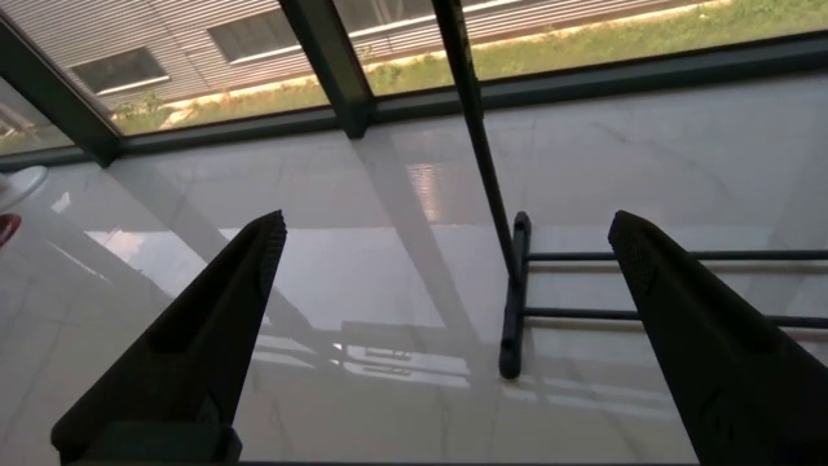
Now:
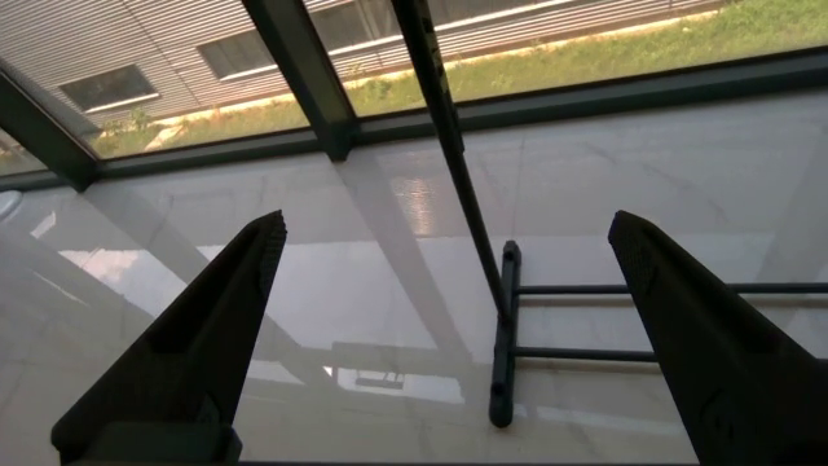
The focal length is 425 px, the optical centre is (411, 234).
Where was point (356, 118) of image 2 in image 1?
[373, 97]
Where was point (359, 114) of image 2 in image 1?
[376, 93]
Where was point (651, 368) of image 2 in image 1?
hidden
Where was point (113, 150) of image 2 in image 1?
[130, 129]
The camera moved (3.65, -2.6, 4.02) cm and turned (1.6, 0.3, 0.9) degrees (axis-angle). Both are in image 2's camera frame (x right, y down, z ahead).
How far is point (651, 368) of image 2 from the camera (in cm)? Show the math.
Same point in image 1: hidden, so can't triangulate
Estimated depth ≈ 72.5 cm
